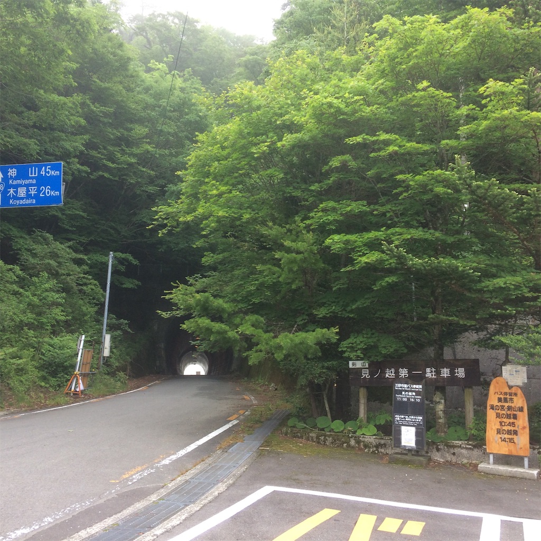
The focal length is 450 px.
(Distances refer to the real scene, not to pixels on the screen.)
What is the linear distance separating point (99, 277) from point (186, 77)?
1424cm

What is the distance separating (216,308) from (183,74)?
25519 millimetres

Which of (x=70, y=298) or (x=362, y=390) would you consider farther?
(x=70, y=298)

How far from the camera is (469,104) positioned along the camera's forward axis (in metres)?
8.63

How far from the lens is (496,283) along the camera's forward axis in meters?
7.38

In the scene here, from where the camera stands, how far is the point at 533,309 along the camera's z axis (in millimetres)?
7988

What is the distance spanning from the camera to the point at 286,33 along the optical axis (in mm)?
25578

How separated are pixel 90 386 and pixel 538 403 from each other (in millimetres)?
14740

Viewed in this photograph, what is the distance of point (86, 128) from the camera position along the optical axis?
22484 millimetres

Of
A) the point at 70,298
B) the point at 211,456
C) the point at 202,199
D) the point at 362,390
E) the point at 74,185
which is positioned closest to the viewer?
the point at 211,456

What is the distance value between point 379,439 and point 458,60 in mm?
7587

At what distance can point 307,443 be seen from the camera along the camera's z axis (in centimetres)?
935

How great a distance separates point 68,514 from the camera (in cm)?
515

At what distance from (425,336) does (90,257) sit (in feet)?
59.7

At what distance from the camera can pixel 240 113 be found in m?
12.9

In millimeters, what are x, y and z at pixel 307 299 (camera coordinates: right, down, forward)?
(812, 639, 9789)

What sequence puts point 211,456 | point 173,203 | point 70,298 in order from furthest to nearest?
point 70,298, point 173,203, point 211,456

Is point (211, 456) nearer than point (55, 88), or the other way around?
point (211, 456)

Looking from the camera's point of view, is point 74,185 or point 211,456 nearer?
point 211,456

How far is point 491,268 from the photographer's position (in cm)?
790

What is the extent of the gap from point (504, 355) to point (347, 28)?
14405 mm

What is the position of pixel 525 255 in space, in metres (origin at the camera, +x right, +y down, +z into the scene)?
(4.79, -0.28, 8.41)

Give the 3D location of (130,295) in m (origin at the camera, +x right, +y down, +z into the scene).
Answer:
(-9.21, 1.62, 29.59)
